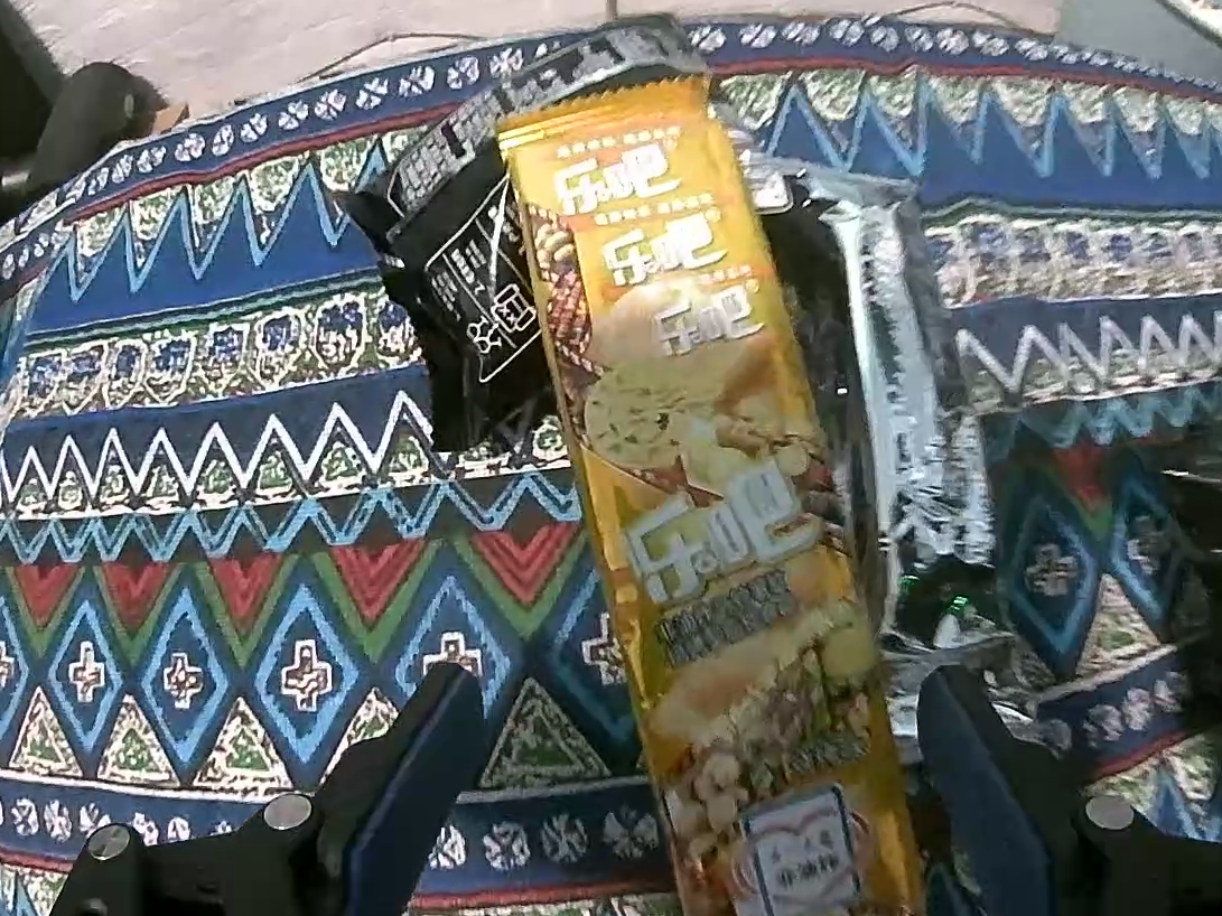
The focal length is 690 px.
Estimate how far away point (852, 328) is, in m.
0.139
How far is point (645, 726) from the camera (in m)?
0.100
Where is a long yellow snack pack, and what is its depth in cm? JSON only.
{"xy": [753, 665], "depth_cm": 10.3}
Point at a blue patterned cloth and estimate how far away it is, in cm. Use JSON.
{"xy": [224, 549], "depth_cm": 14.1}
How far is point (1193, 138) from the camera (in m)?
0.176
